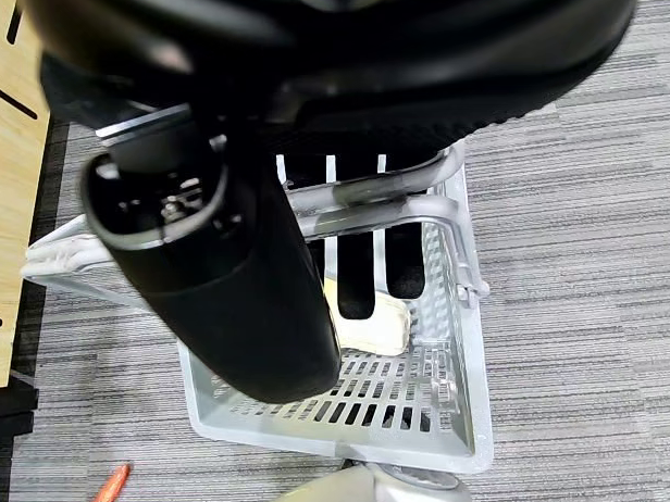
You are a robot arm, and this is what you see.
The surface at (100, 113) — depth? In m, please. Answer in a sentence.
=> The depth of the surface at (100, 113) is 0.050 m.
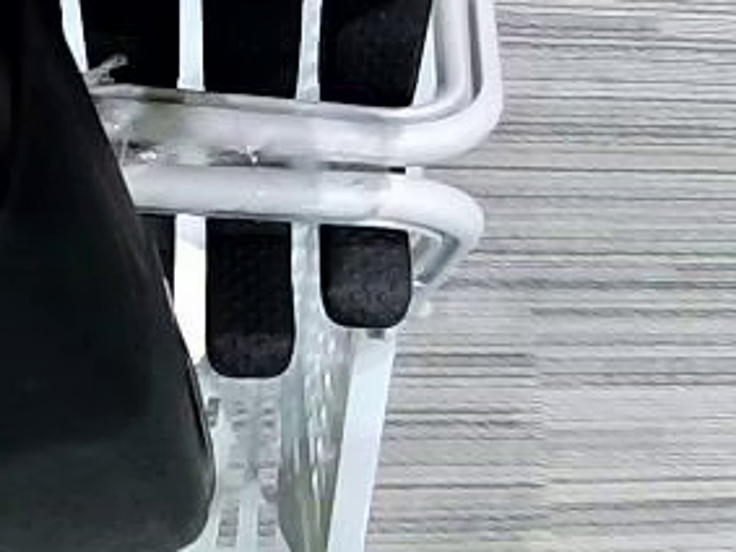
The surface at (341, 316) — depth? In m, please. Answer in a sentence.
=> The depth of the surface at (341, 316) is 0.121 m.
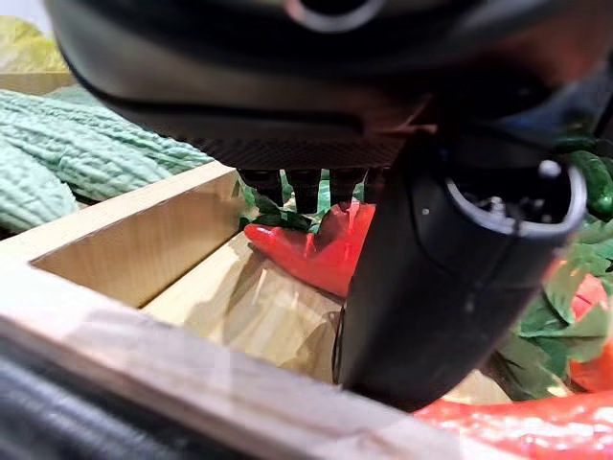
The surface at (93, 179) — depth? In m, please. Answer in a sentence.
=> The depth of the surface at (93, 179) is 0.187 m.
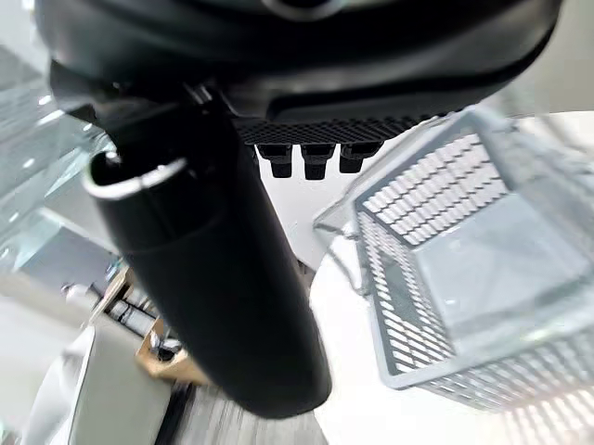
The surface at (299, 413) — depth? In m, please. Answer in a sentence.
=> The depth of the surface at (299, 413) is 0.087 m.
